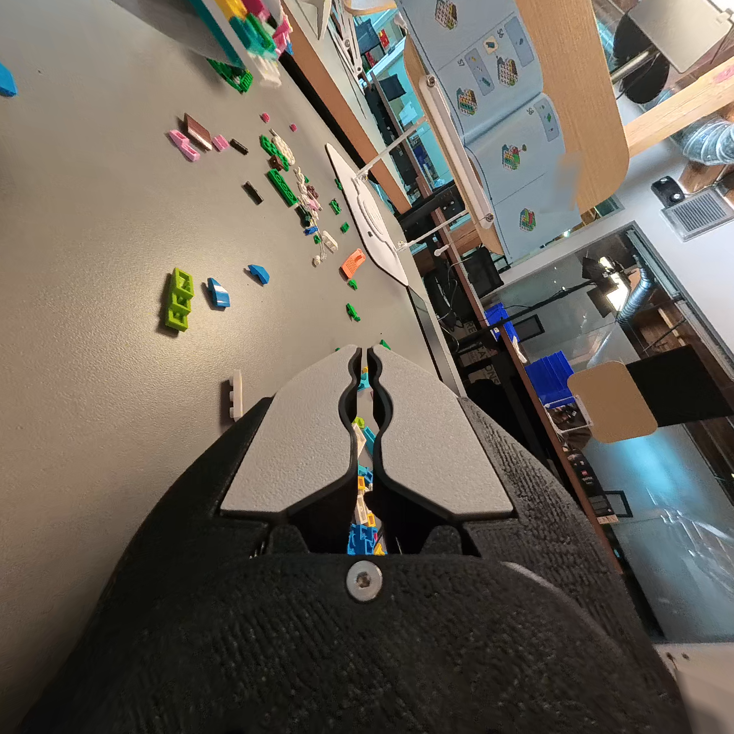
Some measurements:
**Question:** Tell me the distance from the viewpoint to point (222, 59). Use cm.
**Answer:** 12.5 cm or so.

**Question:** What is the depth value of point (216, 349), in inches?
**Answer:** Depth: 5.9 in.

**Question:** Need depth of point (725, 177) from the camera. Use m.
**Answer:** Looks like 2.909 m.

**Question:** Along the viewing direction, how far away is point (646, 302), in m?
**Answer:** Close to 3.505 m.

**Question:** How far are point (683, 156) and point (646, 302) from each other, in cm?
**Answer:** 144.0 cm or so.

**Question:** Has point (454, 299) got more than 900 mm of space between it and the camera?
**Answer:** Yep

